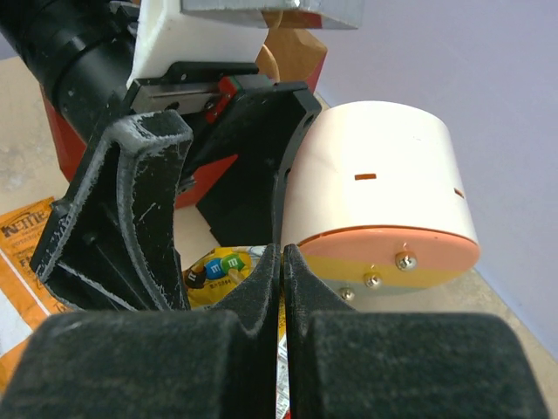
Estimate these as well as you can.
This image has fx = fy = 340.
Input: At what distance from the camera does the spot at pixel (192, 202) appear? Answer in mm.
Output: around 535 millimeters
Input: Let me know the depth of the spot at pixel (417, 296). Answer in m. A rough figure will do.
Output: around 0.59 meters
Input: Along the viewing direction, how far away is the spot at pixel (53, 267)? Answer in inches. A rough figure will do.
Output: around 5 inches
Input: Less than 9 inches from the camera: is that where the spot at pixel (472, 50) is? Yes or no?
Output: no
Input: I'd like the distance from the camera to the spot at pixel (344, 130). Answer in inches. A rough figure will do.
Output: around 16 inches
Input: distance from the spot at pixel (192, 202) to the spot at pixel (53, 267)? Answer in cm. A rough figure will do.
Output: around 41 centimeters
